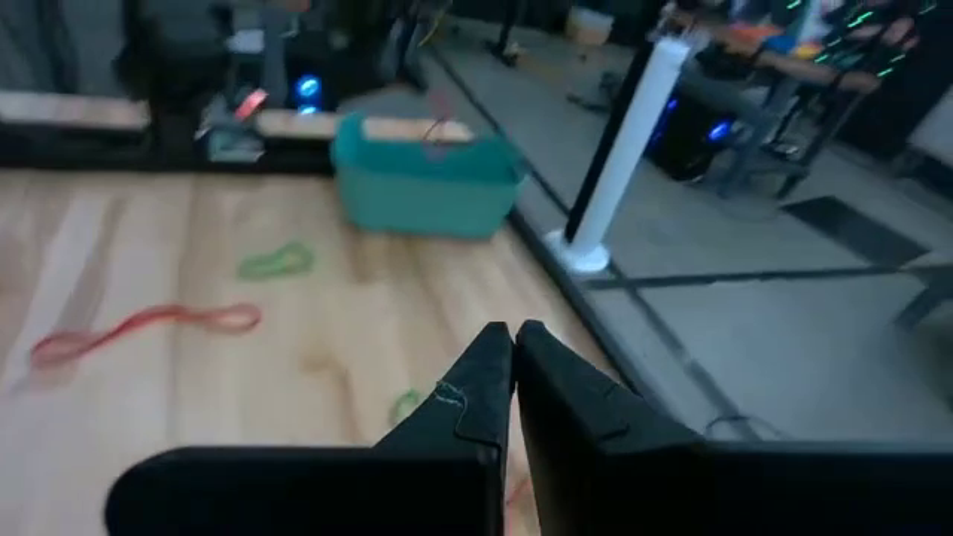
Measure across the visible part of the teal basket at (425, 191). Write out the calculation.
Actual size ~ 18.4 cm
Opposite edges: (336, 167), (516, 196)
Size in pixels = sqrt((516 - 336)**2 + (196 - 167)**2) = 182 px
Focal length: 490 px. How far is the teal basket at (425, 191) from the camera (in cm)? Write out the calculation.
Distance from the camera = focal length * actual size / size in pixels = 490 * 18.4 / 182 = 49.5 cm
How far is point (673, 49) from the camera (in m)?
1.505
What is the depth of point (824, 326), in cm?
207.7
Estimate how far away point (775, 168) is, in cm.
309.8
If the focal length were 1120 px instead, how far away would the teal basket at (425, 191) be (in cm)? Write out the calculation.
Distance from the camera = focal length * actual size / size in pixels = 1120 * 18.4 / 182 = 113.2 cm
